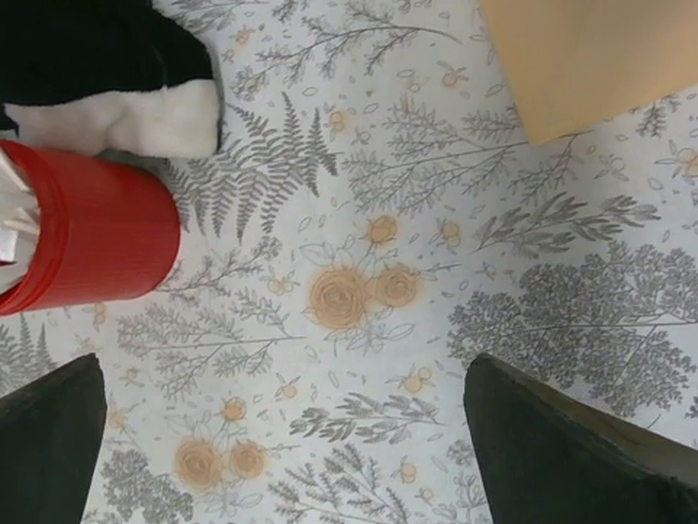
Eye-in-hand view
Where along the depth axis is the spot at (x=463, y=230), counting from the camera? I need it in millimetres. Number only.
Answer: 422
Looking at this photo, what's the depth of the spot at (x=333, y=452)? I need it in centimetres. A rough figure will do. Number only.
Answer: 45
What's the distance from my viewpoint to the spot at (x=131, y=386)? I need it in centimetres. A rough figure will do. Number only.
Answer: 48
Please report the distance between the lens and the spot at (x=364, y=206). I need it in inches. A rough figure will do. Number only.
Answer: 17
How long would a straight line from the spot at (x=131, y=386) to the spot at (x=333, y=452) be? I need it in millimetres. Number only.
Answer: 170
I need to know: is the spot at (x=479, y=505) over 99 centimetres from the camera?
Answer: nope
